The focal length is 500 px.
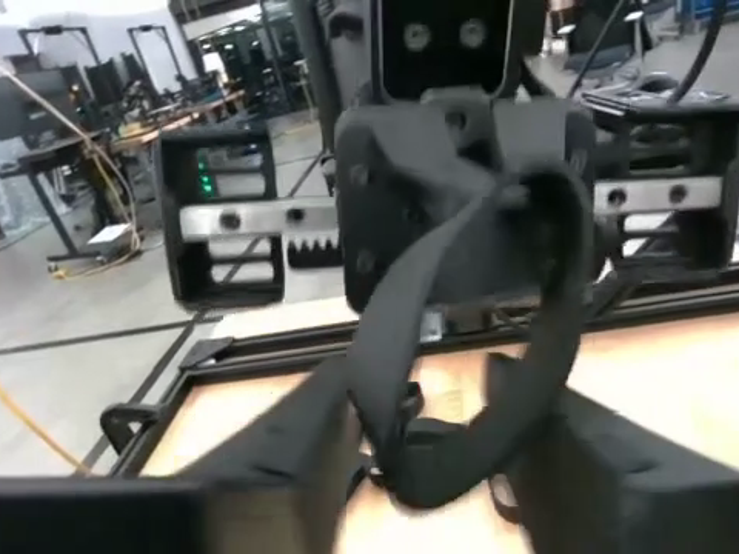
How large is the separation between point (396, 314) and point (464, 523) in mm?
347

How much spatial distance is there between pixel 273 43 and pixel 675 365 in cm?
581.7

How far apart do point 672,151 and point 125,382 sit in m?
2.563

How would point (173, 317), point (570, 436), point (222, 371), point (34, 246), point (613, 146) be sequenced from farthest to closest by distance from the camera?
point (34, 246), point (173, 317), point (222, 371), point (613, 146), point (570, 436)

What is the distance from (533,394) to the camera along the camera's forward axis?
3.28 inches

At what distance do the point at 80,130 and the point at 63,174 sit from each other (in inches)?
19.35

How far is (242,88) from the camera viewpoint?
5.575 metres

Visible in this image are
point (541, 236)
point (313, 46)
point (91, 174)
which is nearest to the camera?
point (541, 236)

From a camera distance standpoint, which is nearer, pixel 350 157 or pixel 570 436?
pixel 570 436

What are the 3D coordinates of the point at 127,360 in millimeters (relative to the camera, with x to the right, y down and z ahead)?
(-1224, 425, 2516)

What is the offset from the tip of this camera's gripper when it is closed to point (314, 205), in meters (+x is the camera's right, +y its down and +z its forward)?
(-0.028, -0.042, 0.048)

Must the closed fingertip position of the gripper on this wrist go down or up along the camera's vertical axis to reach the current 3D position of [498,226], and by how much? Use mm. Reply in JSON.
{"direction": "up", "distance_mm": 30}

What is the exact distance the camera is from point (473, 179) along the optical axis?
0.384 ft

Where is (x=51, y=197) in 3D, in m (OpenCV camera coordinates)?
(-2.604, -0.649, 4.087)

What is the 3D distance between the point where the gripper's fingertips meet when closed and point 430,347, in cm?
47.7

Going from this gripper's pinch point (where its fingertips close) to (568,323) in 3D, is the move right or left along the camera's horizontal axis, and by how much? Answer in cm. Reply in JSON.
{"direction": "right", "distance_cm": 2.4}

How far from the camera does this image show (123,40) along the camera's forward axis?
487.7 centimetres

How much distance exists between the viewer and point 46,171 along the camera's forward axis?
12.234 feet

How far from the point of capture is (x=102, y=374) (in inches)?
96.49

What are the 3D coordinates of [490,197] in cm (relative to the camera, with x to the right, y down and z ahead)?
(2.4, -1.5, 9.7)

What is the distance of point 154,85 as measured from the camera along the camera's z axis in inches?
198.55

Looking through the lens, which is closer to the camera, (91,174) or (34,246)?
(91,174)

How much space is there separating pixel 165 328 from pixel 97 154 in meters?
1.966

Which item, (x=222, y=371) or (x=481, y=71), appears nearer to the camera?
(x=481, y=71)

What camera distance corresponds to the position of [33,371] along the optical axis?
2659mm

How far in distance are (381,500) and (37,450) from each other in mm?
2178

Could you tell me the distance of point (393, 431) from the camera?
85mm
